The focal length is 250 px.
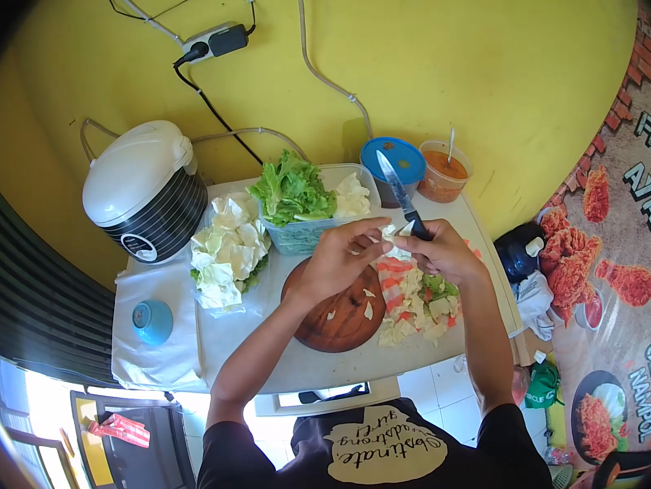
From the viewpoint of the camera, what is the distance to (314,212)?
1.315 feet

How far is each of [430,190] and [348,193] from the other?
23.0 centimetres

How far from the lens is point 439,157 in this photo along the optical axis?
0.595 m

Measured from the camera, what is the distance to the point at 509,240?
3.914 ft

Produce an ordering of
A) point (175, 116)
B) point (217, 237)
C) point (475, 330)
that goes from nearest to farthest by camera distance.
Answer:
point (475, 330), point (217, 237), point (175, 116)

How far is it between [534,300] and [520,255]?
293 millimetres

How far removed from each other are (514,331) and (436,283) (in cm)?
23.8

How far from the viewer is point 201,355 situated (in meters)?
0.403

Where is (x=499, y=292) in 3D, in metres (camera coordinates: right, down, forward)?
(0.396, 0.112, 0.464)

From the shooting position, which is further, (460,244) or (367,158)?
(367,158)

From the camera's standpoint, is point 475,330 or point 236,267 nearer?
point 475,330

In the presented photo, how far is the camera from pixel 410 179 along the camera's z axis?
0.507 metres

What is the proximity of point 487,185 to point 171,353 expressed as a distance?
1.168 meters

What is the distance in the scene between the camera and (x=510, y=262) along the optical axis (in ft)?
3.870

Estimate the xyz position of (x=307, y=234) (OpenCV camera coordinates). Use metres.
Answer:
(-0.031, -0.018, 0.431)

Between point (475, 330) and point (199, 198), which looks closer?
point (475, 330)

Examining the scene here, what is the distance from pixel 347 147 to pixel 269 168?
32.9cm

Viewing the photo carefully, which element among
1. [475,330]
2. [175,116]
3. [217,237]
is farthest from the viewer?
[175,116]

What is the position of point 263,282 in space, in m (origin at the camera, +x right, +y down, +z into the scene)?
(-0.119, 0.073, 0.468)

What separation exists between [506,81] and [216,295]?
1.067m

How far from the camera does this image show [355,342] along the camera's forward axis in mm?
412

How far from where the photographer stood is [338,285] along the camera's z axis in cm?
31.0

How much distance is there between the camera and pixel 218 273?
1.287ft
